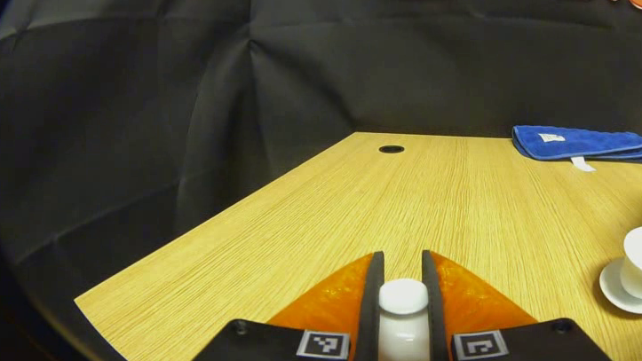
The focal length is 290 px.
Tell me the distance from the camera to the white teacup lid at pixel (403,323).
Answer: About 9.5 centimetres
Between the point at (461,230) and the folded blue cloth at pixel (587,144), what's the distance?
Answer: About 44.5 centimetres
Could you estimate how far the point at (384,223) is from the camera?
Answer: About 33.4 centimetres
Are the camera and the folded blue cloth at pixel (587,144) more than 94 centimetres apart? True or false?
Answer: False
depth from camera for the wooden table at pixel (408,203)
Answer: About 37.5 centimetres
